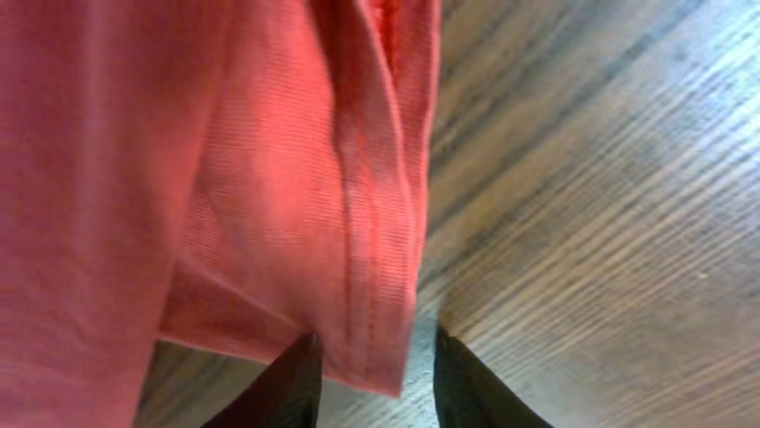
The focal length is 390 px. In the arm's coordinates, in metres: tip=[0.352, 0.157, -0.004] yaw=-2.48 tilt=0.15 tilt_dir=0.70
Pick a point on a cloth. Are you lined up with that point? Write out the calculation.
Cloth: at (215, 123)
Spot straight below the gripper: (377, 346)
Gap right in the image ≈ -0.035 m
Gap up in the image ≈ 0.055 m
Image right, in the arm's axes = (cos(yaw), sin(yaw)) = (cos(-2.48), sin(-2.48)) = (-0.789, -0.614)
Image up, in the arm's axes = (-sin(yaw), cos(yaw)) = (0.614, -0.789)
Move = gap right × image right + gap up × image up = -0.035 × (-0.789, -0.614) + 0.055 × (0.614, -0.789) = (0.061, -0.022) m
Target = tip + move = (0.352, 0.157) + (0.061, -0.022) = (0.413, 0.135) m
Distance to move = √(0.061² + (-0.022)²) = 0.065 m
Lined up (within 0.02 m)? 0.065 ≥ 0.02, so no
